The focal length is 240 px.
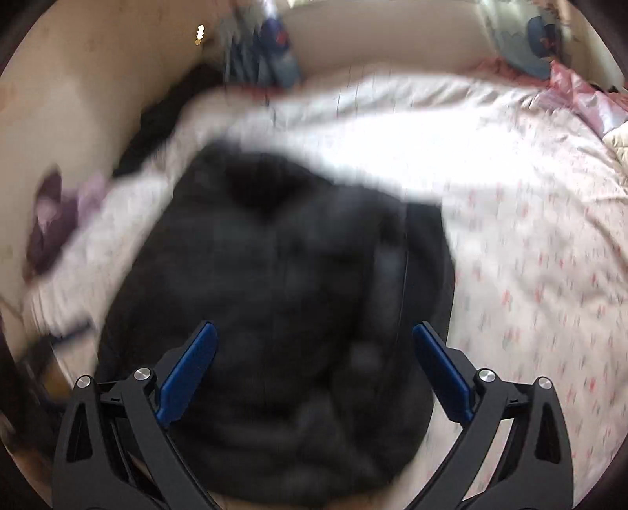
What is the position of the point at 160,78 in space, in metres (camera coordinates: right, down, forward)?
(-0.888, -1.041, 0.933)

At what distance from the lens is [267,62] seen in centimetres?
77.1

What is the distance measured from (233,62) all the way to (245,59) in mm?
61

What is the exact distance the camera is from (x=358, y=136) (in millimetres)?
527

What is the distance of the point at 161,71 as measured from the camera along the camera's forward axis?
3.024 ft

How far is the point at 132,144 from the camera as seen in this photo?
68.8 cm

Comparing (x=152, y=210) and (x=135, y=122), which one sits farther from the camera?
(x=135, y=122)

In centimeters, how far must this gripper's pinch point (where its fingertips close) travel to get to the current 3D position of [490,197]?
34.3

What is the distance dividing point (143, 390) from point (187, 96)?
115.1 centimetres

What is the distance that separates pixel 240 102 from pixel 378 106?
0.562 m

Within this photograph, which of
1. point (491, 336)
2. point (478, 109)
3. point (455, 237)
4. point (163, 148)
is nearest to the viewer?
point (491, 336)

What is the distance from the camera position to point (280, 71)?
79.2cm

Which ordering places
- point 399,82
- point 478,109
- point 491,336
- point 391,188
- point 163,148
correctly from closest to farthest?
point 491,336 < point 391,188 < point 478,109 < point 399,82 < point 163,148

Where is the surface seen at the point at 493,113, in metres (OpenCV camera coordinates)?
(0.491, -0.382, 0.430)

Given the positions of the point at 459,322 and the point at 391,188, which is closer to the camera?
the point at 459,322

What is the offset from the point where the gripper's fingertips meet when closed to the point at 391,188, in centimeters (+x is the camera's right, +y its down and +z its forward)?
(13.0, -14.6, 24.4)

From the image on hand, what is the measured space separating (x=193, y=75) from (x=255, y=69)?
13.19 inches

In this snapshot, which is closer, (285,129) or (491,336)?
(491,336)

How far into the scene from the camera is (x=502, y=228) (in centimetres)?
25.3

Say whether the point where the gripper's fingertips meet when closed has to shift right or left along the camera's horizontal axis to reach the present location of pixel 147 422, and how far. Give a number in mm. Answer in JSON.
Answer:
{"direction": "left", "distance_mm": 41}

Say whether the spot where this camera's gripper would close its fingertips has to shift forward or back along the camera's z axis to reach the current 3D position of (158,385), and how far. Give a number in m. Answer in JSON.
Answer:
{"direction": "back", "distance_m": 0.072}

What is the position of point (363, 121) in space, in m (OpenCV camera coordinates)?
(0.142, -0.369, 0.586)

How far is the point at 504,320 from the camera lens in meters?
0.186

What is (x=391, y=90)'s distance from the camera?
0.591 meters

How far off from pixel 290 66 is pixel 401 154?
28.60 inches

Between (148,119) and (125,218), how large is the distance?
53.0cm

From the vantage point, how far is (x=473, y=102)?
0.481 meters
